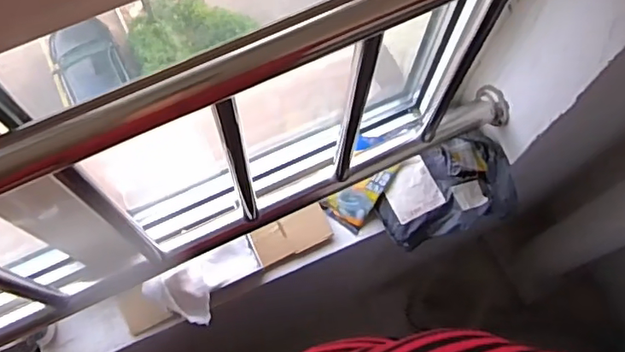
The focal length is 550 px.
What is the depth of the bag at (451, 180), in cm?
82.8
